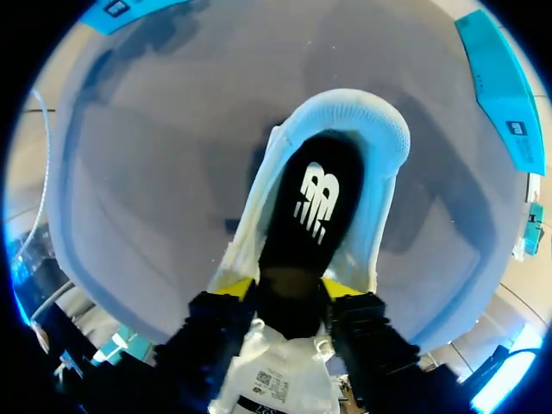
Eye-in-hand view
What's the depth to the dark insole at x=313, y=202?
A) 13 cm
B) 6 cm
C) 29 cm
A
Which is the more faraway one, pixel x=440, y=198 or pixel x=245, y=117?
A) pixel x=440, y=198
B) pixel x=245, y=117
A
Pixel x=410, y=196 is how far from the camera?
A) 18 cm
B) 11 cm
A
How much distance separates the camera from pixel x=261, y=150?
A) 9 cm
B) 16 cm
B
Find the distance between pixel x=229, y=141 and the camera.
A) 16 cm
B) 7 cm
A
